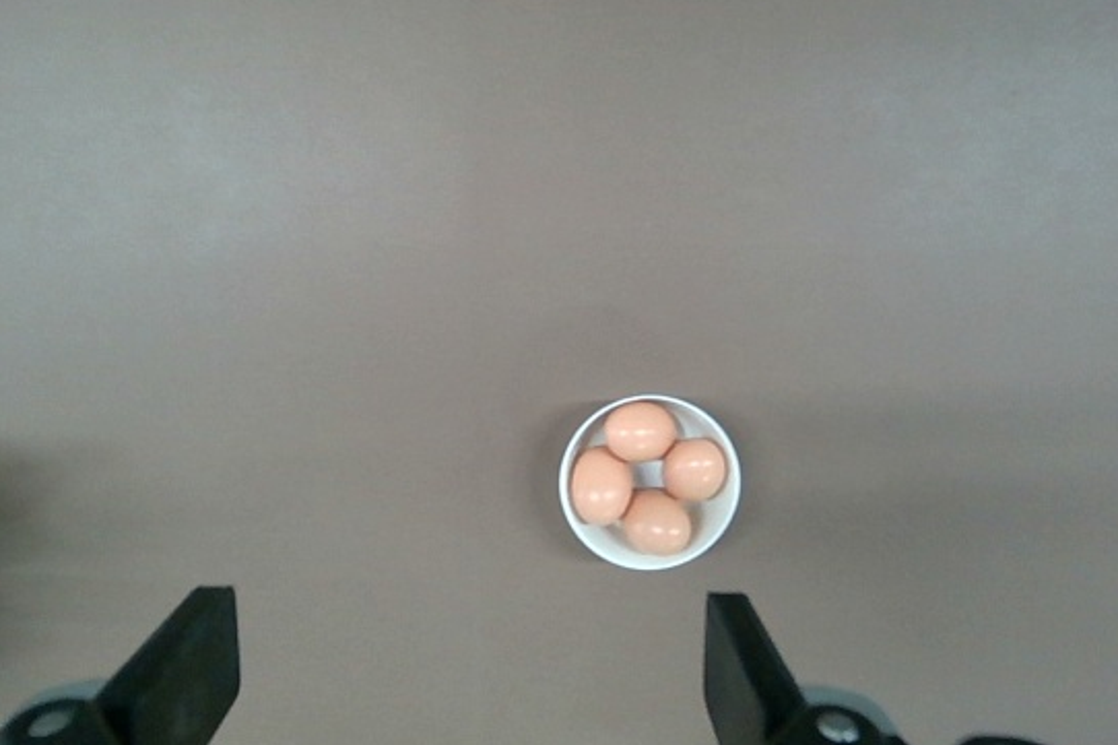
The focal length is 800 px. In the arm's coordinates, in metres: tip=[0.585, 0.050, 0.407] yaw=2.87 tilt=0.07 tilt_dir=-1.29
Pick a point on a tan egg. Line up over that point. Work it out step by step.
Tan egg: pixel (694, 465)
Going straight down, the gripper lands at: (530, 368)
Error right in the image ≈ 0.108 m
Error up in the image ≈ -0.058 m
Image right, in the arm's axes = (cos(yaw), sin(yaw)) = (cos(2.87), sin(2.87)) = (-0.963, 0.268)
Image up, in the arm's axes = (-sin(yaw), cos(yaw)) = (-0.268, -0.963)
Move = error right × image right + error up × image up = 0.108 × (-0.963, 0.268) + (-0.058) × (-0.268, -0.963) = (-0.088, 0.085) m
Goal = tip + move = (0.585, 0.050) + (-0.088, 0.085) = (0.497, 0.135) m
Length of the move = √((-0.088)² + 0.085²) = 0.122 m
Lined up before the move (within 0.02 m)? 0.122 ≥ 0.02, so no
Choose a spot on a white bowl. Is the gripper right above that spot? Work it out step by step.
White bowl: pixel (712, 516)
Going straight down, the gripper lands at: (530, 368)
Error right in the image ≈ 0.123 m
Error up in the image ≈ -0.098 m
Image right, in the arm's axes = (cos(yaw), sin(yaw)) = (cos(2.87), sin(2.87)) = (-0.963, 0.268)
Image up, in the arm's axes = (-sin(yaw), cos(yaw)) = (-0.268, -0.963)
Move = error right × image right + error up × image up = 0.123 × (-0.963, 0.268) + (-0.098) × (-0.268, -0.963) = (-0.092, 0.127) m
Goal = tip + move = (0.585, 0.050) + (-0.092, 0.127) = (0.493, 0.177) m
Length of the move = √((-0.092)² + 0.127²) = 0.157 m
Lined up (within 0.02 m)? 0.157 ≥ 0.02, so no
